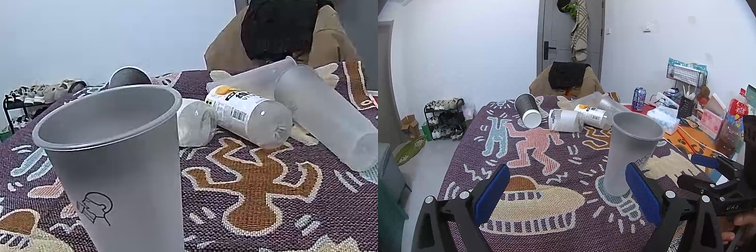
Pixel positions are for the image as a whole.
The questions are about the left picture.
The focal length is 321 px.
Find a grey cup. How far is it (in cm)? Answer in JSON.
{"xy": [127, 190], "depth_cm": 16.4}
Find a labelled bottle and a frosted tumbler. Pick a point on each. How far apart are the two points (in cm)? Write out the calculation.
Labelled bottle: at (249, 117), depth ≈ 38.9 cm
Frosted tumbler: at (333, 117), depth ≈ 35.0 cm
Gap in the image plane ≈ 9.9 cm
Depth gap = 38.9 - 35.0 = 3.9 cm
Distance = sqrt(gap in the image plane^2 + depth gap^2) = sqrt(9.9^2 + 3.9^2) = 10.6 cm
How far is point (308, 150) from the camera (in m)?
0.388
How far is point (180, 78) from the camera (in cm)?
65.0
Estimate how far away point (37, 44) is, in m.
1.997
